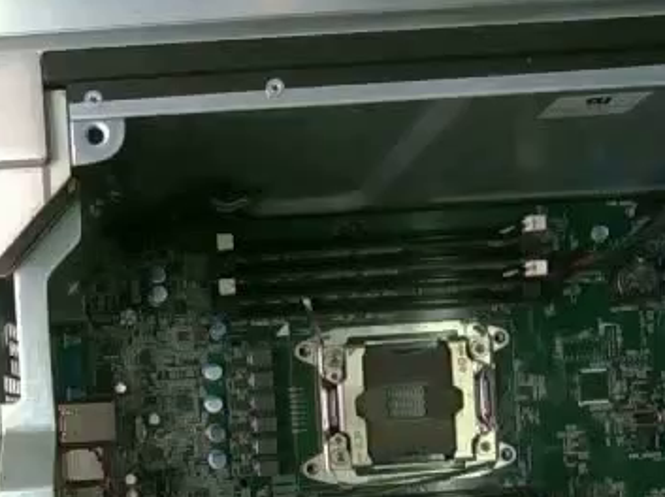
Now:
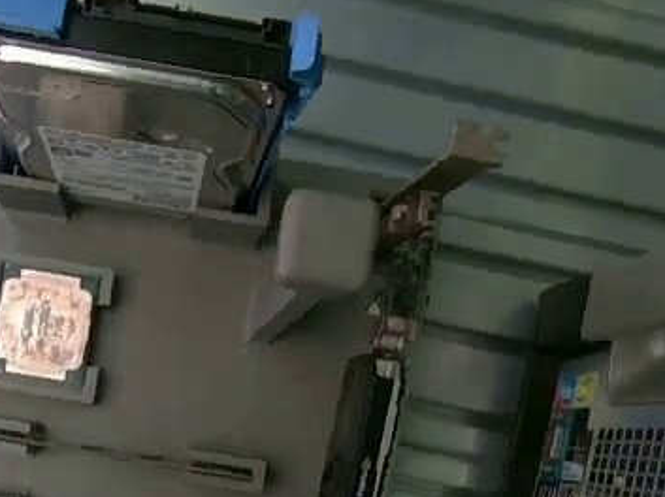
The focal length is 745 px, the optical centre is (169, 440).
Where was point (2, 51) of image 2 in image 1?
out of view
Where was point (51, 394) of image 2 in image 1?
out of view
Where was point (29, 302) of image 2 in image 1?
out of view
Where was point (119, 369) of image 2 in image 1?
out of view
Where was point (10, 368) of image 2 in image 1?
out of view
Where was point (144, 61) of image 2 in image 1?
out of view
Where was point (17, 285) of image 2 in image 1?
out of view
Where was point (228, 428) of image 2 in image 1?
out of view
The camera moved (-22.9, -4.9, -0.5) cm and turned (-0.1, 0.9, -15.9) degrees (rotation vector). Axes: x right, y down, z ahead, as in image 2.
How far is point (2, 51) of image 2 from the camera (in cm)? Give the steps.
Match in image 1: out of view, so can't triangulate
Depth ≈ 21.8 cm
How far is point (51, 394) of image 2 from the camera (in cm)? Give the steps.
Match in image 1: out of view, so can't triangulate
Depth ≈ 34.8 cm
